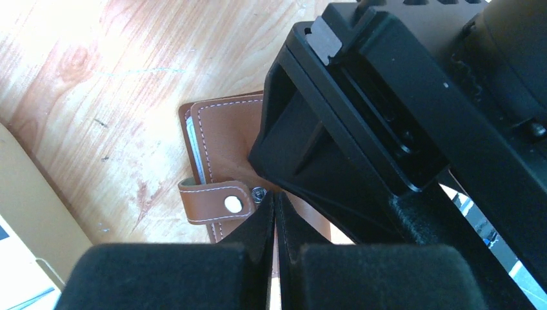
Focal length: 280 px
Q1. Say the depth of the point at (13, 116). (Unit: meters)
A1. 0.129 meters

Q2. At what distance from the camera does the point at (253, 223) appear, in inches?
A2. 3.8 inches

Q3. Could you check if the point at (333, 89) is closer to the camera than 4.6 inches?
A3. yep

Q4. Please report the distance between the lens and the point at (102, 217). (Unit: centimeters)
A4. 15.2 centimeters

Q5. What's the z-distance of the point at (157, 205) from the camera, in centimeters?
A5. 15.9 centimeters

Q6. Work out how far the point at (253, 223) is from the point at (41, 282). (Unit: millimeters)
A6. 131 millimeters

